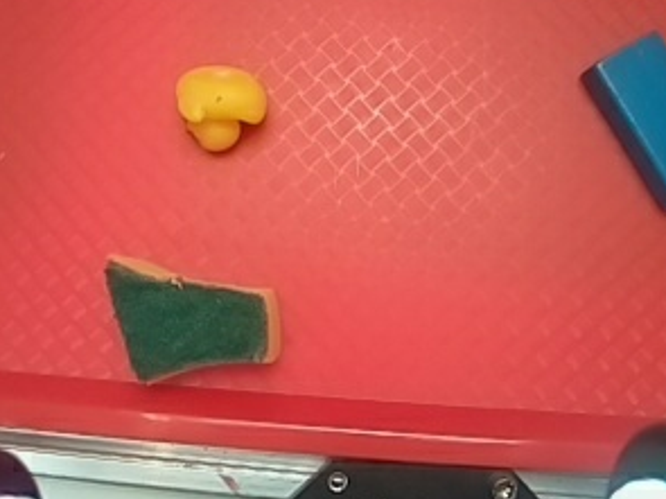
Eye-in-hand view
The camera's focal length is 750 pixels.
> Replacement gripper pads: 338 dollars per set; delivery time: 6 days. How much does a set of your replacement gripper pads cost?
A set of replacement gripper pads costs 338 dollars.
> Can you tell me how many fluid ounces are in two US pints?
Two US pints contain 32 US fluid ounces.
> What depth would a depth sensor at the camera report for the tiny bright-yellow rubber duck toy @ (220, 104)? Report lengths in m. Leave out the unit.
0.257
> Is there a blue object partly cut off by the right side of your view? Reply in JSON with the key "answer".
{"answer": "yes"}
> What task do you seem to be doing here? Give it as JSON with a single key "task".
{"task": "possibly picking up or sorting small objects from a red surface"}
> What is the true 3D distance from pixel (3, 256) to pixel (628, 213)? Report lengths in m. Leave out the unit.
0.232
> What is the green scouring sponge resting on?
A red textured surface
